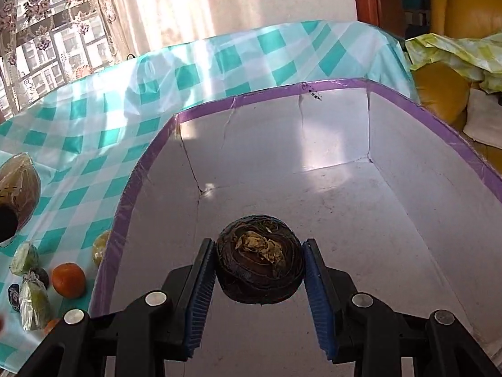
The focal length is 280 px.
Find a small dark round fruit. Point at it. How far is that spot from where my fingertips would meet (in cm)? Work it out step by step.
Where the fingertips would meet: at (261, 255), depth: about 12.9 cm
Small dark round fruit: at (260, 262), depth: about 10.5 cm
Forward = object depth - fingertip depth = 10.5 - 12.9 = -2.4 cm
Right of the fingertips: about -0.1 cm
Down from the fingertips: about -0.4 cm
Total distance = sqrt(forward^2 + right^2 + down^2) = sqrt((-2.4)^2 + (-0.1)^2 + (-0.4)^2) = 2.4 cm
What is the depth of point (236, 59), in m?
0.620
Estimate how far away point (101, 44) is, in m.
1.257
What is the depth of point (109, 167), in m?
0.503
